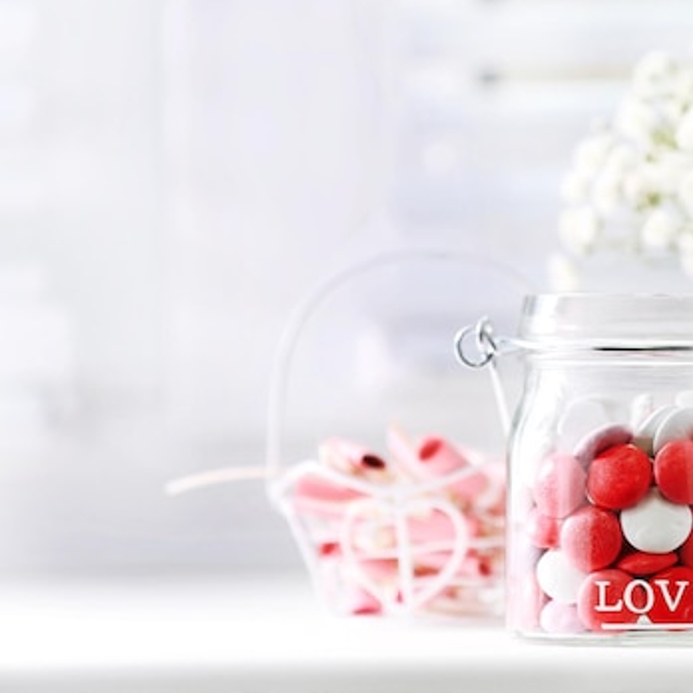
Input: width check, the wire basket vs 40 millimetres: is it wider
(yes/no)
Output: yes
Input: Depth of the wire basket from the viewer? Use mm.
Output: 795
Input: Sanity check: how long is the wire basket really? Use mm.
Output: 102
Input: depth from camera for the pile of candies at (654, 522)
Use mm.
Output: 705
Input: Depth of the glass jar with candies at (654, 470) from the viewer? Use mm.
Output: 708
